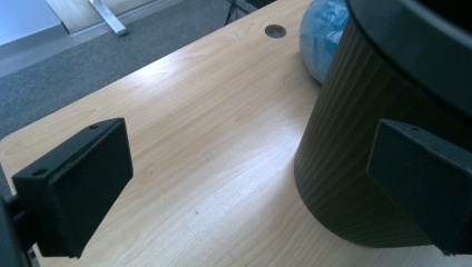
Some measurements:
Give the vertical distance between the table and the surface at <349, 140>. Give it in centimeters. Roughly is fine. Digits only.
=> 17
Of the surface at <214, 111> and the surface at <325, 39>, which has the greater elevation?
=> surface at <325, 39>
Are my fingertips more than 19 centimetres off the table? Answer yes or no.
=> Yes
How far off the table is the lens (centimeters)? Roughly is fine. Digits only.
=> 34
